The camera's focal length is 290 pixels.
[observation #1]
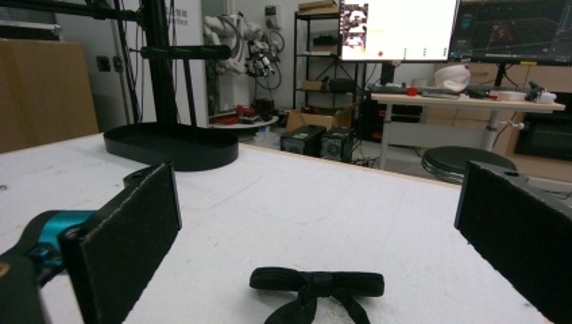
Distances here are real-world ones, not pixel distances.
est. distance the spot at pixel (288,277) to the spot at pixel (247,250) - 8.4 centimeters
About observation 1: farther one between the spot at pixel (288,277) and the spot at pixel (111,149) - the spot at pixel (111,149)
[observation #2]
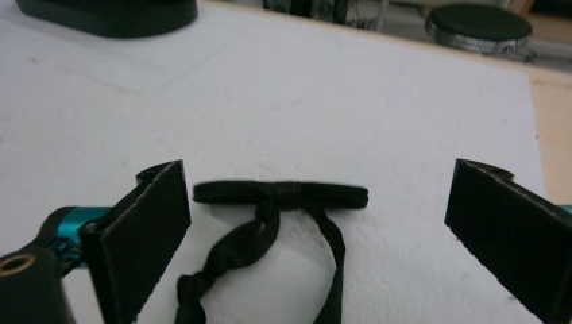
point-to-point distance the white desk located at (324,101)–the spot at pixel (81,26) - 33.2 centimeters
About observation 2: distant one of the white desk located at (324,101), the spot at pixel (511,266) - the white desk located at (324,101)
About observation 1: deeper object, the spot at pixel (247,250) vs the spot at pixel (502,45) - the spot at pixel (502,45)
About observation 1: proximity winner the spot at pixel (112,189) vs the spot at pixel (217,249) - the spot at pixel (217,249)
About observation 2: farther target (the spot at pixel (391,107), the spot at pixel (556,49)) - the spot at pixel (556,49)
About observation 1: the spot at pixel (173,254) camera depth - 28.1 centimeters
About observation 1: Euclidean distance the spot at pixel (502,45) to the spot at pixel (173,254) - 190.5 centimeters
